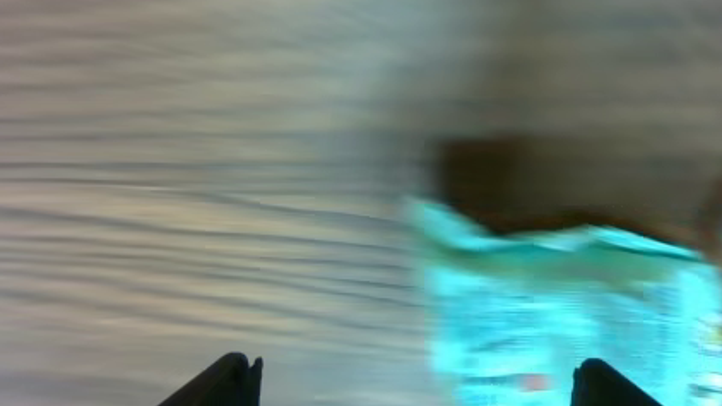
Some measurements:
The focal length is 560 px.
the point at (609,237) depth (from camera) (mm): 138
distance camera to the point at (377,280) (mm): 166
the point at (560,286) camera depth (mm): 130
